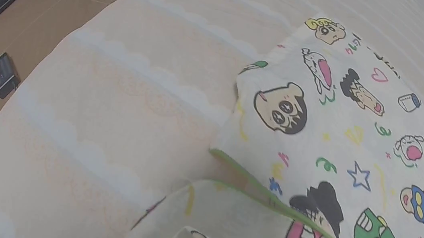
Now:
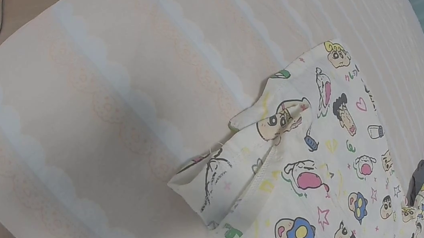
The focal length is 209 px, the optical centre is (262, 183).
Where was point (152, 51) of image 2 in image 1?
[96, 96]
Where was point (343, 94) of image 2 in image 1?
[350, 70]
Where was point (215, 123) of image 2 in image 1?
[178, 150]
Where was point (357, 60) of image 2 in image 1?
[354, 29]
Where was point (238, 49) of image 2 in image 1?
[194, 60]
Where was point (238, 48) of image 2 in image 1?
[194, 59]
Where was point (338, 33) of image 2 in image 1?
[322, 10]
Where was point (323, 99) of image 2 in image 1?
[321, 80]
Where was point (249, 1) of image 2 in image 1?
[199, 10]
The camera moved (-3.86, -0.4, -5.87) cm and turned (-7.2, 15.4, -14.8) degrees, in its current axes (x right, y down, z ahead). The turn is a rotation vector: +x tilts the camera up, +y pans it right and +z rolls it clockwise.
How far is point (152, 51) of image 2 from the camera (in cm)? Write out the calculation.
Match in image 1: (96, 96)
Lens distortion: too large to triangulate
Estimated depth ~ 13.3 cm
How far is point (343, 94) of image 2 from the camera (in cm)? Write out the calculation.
Match in image 1: (350, 70)
Lens distortion: too large to triangulate
Estimated depth ~ 26.6 cm
